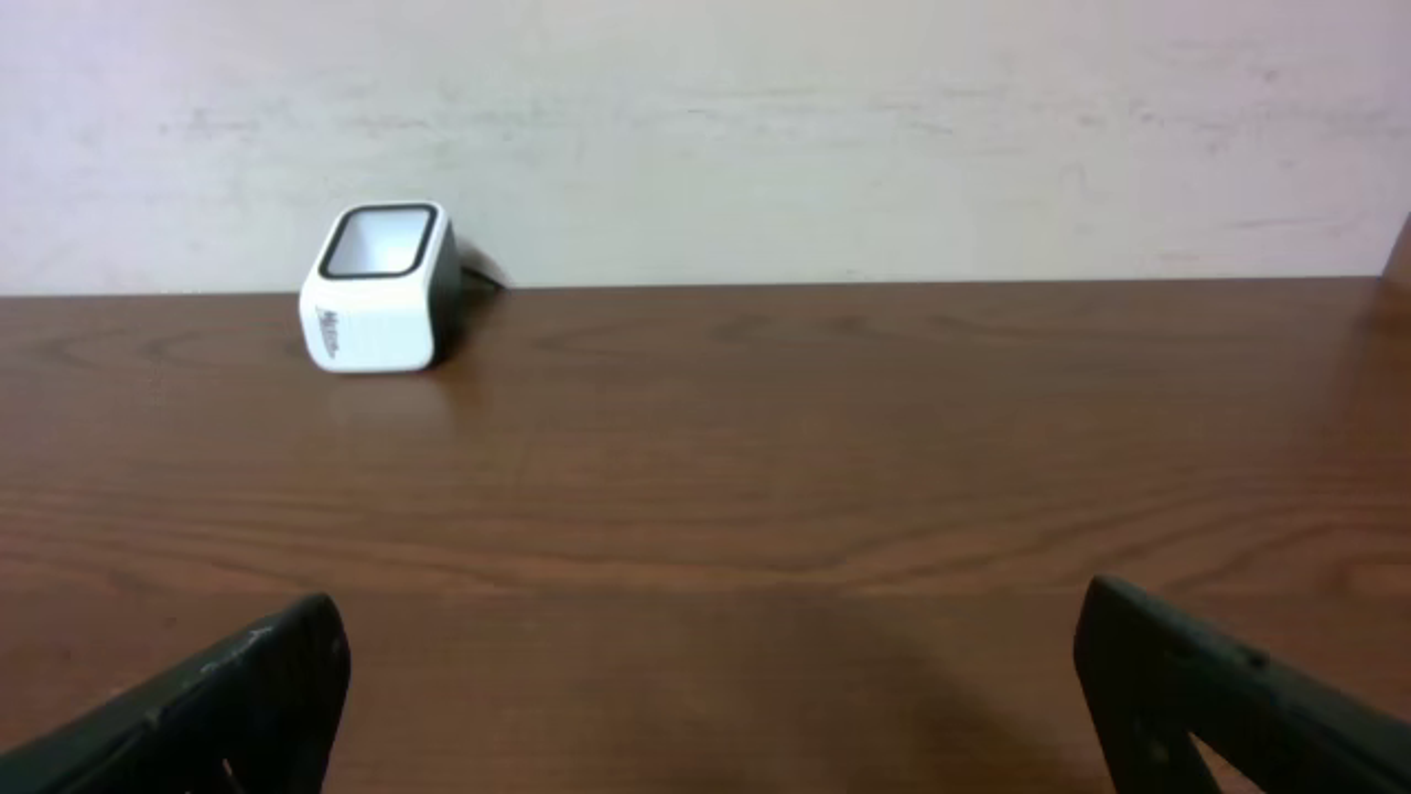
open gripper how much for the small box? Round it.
about 10 cm
